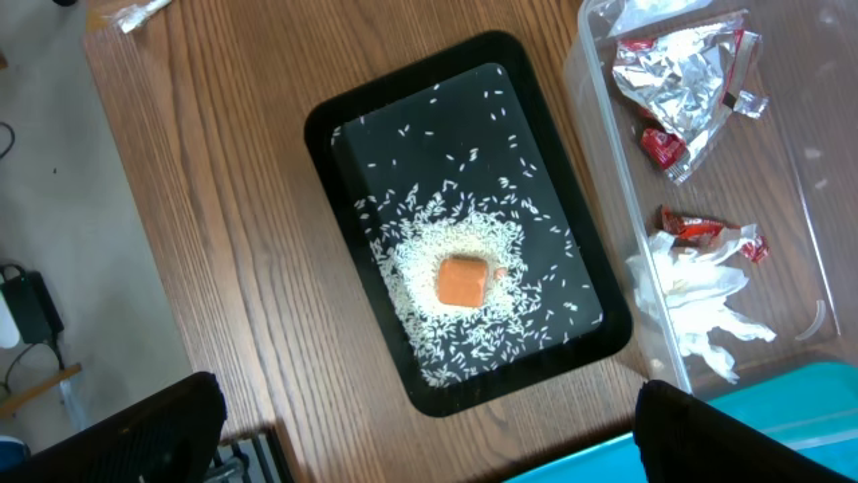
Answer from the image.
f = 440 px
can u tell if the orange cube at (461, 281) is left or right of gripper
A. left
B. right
B. right
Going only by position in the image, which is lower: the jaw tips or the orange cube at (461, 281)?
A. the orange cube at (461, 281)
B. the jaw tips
B. the jaw tips
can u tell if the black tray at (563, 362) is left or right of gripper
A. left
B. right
B. right
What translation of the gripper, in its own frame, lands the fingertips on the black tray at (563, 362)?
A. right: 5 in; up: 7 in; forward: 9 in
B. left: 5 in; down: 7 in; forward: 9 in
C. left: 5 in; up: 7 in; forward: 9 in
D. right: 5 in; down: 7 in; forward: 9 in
D. right: 5 in; down: 7 in; forward: 9 in
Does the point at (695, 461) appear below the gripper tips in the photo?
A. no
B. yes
B. yes
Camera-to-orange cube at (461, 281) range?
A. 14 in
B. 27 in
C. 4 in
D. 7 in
A. 14 in
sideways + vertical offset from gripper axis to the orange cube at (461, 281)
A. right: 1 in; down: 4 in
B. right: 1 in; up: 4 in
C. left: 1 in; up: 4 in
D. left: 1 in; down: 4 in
A. right: 1 in; down: 4 in
